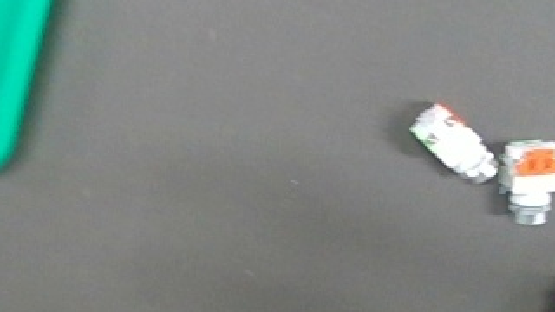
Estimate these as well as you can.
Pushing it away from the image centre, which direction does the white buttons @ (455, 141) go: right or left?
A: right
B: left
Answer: A
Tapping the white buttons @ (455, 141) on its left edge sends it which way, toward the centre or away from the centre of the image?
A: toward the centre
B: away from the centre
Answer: B
